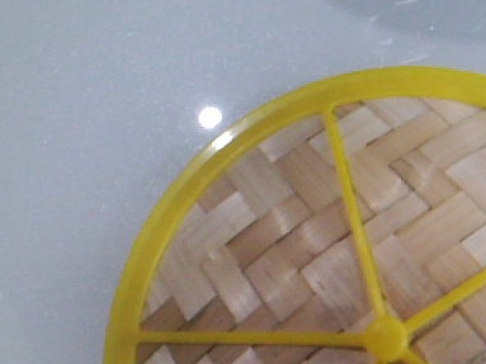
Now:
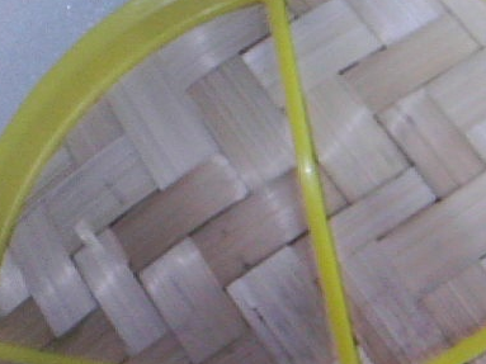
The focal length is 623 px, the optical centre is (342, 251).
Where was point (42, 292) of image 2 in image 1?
[179, 292]
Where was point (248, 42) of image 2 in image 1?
[311, 134]
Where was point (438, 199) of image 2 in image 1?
[430, 208]
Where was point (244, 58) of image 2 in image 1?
[309, 143]
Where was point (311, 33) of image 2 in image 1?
[348, 126]
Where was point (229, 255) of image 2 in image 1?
[301, 251]
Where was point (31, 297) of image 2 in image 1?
[171, 297]
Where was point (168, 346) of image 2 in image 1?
[262, 313]
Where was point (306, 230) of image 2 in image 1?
[349, 231]
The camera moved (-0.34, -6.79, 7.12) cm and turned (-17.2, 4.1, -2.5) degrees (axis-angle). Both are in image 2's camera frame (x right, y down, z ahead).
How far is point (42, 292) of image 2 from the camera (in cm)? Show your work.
In image 1: (179, 292)
Lens distortion: small
With the camera's turn undone = (179, 292) rotated by (17.2, -4.1, 2.5) degrees = (127, 92)
Shift in y = 92 − 292 = -200 px
Pixels from centre = 92 − 251 = -159 px
Depth = (focal length × move down − pixels from centre × move ahead) / shift = (623 × (-6.79) − (-159) × 7.12) / (-200) = (-4230.17 − (-1132.08)) / (-200) = -3098.09 / (-200) = 15.5 cm
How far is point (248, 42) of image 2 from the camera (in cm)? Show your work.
In image 1: (311, 134)
Lens distortion: small
With the camera's turn undone = (311, 134) rotated by (17.2, -4.1, 2.5) degrees = (270, -82)
Shift in y = -82 − 42 = -124 px
Pixels from centre = -82 − 251 = -333 px
Depth = (focal length × move down − pixels from centre × move ahead) / shift = (623 × (-6.79) − (-333) × 7.12) / (-124) = (-4230.17 − (-2370.96)) / (-124) = -1859.21 / (-124) = 15.0 cm
